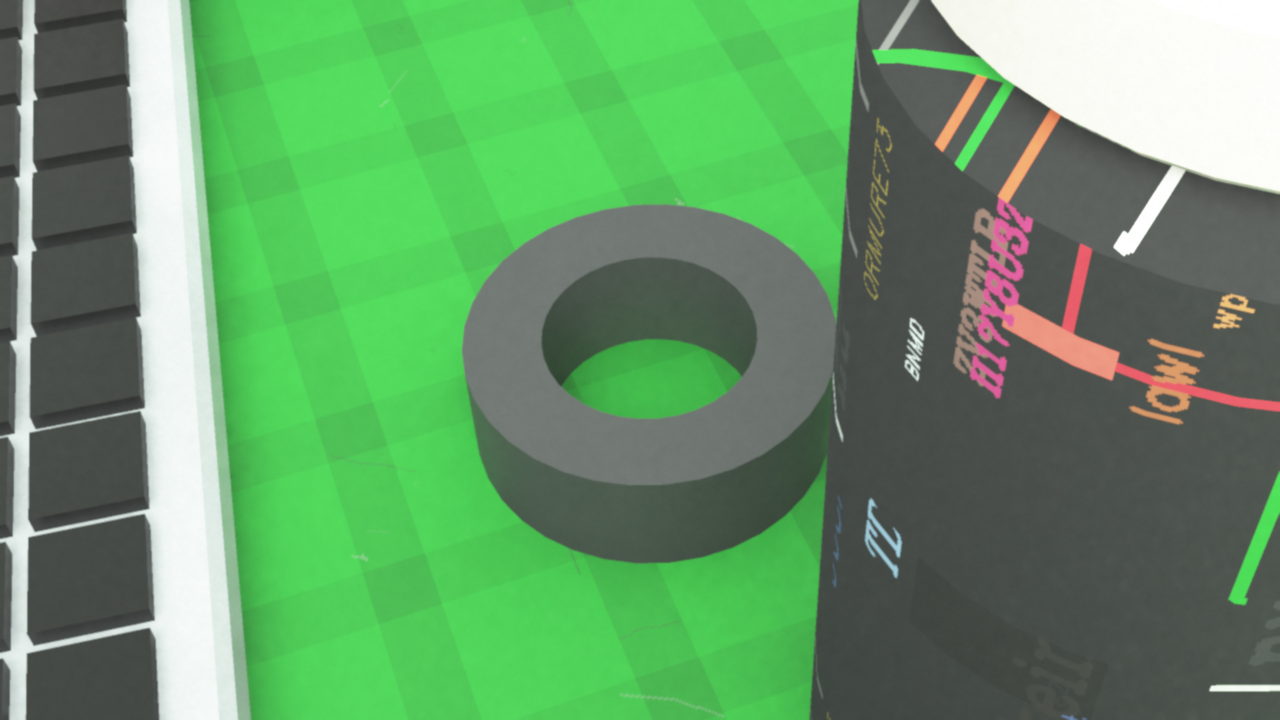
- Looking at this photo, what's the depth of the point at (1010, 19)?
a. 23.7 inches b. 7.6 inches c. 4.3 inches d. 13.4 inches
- c
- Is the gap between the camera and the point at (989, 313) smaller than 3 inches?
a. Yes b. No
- b
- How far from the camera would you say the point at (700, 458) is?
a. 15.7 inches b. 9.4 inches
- b
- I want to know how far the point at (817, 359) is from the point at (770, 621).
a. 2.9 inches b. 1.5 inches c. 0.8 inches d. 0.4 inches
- b
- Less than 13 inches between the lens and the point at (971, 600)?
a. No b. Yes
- b
